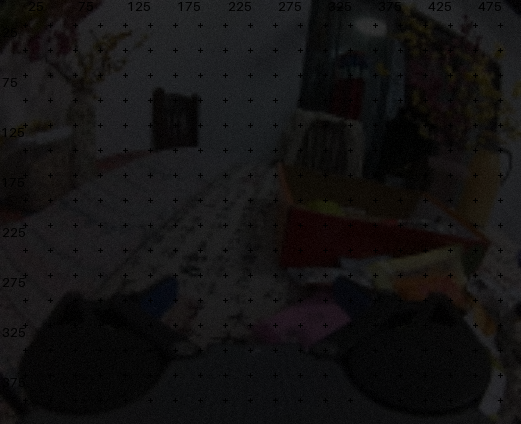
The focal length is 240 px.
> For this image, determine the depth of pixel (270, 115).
6.0 ft.
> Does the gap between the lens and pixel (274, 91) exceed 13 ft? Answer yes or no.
No.
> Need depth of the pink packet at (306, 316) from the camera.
0.5 ft.
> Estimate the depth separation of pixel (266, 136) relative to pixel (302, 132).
1.7 ft.
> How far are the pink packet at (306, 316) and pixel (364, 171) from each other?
7.3 ft.
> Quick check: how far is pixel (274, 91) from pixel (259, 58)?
1.0 ft.
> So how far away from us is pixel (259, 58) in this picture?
5.4 ft.
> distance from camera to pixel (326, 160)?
4.7 ft.
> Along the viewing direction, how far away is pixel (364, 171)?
6.9 ft.
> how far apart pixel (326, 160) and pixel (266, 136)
2.2 ft.
